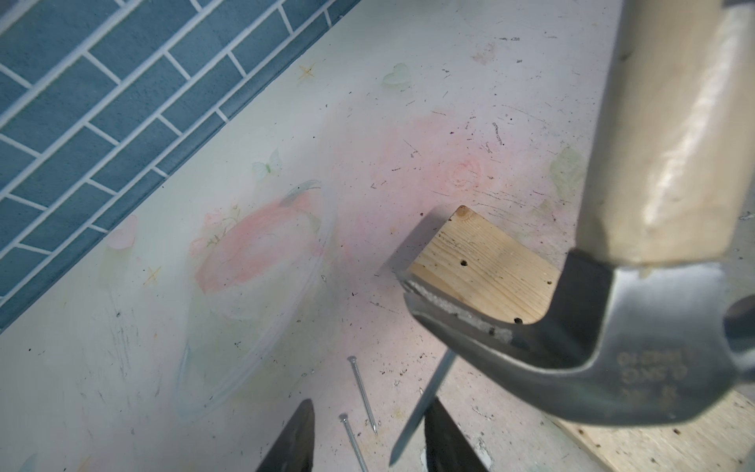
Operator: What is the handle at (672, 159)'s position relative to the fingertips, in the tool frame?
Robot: right by 6.2 cm, up by 8.0 cm and back by 0.6 cm
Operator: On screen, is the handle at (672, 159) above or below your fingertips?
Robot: above
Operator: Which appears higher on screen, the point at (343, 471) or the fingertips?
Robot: the fingertips
